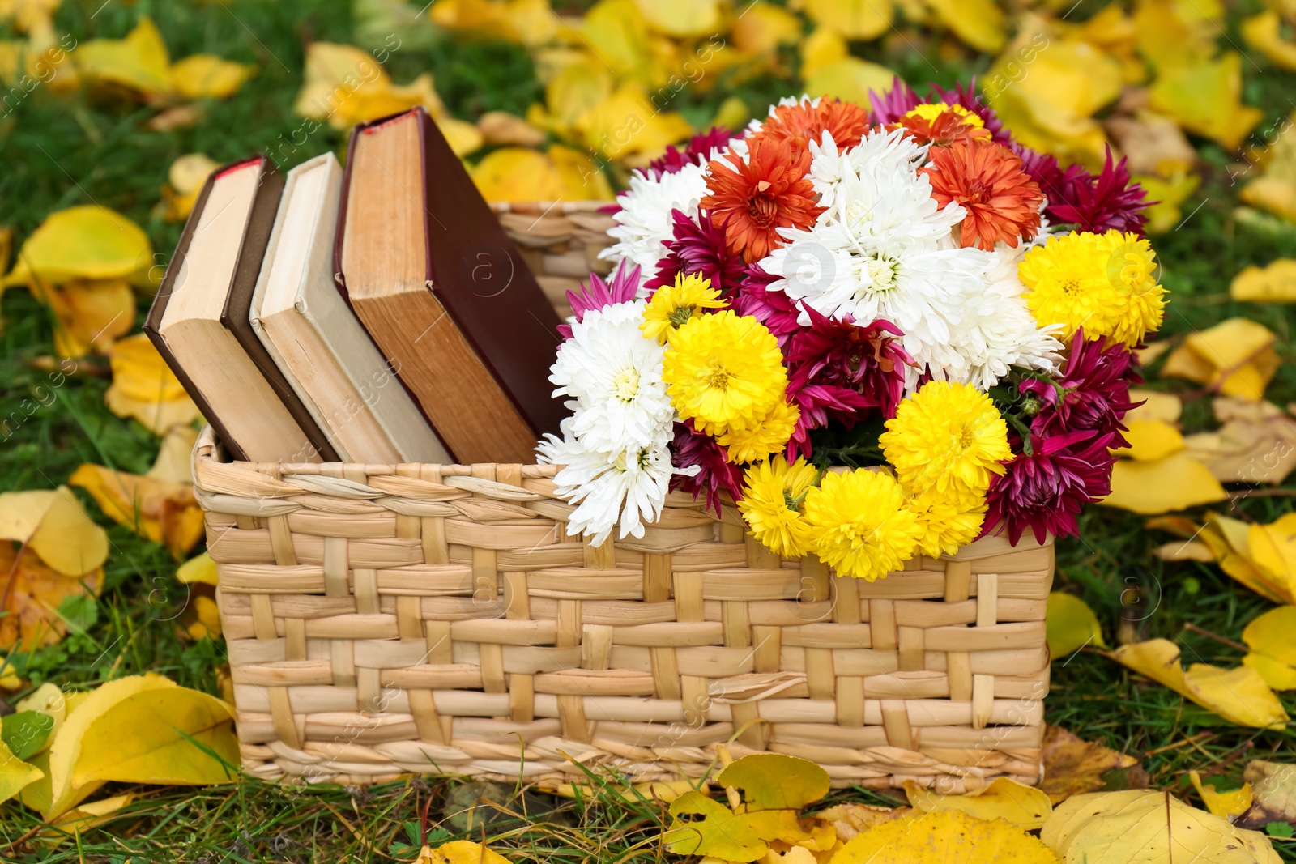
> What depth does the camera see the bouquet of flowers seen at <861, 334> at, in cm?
roughly 64.8 centimeters
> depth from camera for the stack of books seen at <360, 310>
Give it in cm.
roughly 70.4 centimeters
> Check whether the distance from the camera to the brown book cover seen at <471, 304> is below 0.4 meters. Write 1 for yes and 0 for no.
0
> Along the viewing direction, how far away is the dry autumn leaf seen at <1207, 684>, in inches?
roughly 30.3 inches
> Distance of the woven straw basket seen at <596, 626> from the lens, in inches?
roughly 27.6 inches
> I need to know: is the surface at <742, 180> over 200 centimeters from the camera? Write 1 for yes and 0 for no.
0
